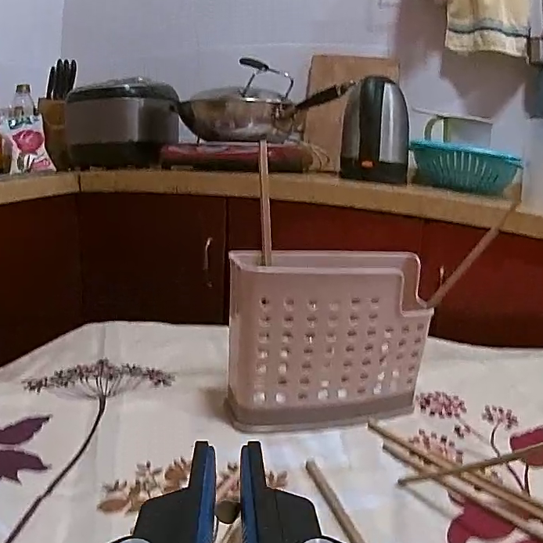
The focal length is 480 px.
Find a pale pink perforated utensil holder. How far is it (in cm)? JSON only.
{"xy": [325, 329], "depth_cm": 38.8}
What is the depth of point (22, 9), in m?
1.27
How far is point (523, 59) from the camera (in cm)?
97.5
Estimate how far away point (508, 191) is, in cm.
103.8
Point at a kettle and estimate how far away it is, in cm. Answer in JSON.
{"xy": [373, 124], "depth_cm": 85.1}
